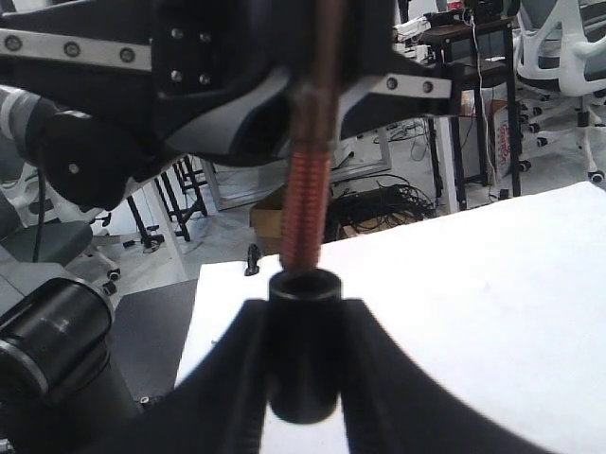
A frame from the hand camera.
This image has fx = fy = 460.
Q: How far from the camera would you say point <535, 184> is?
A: approximately 2.15 m
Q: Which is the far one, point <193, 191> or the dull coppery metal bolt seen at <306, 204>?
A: point <193, 191>
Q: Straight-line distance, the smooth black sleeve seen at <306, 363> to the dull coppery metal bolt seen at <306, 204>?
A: approximately 0.03 m
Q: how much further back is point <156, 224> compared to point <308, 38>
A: approximately 2.64 m
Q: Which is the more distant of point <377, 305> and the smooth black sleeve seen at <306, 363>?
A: point <377, 305>
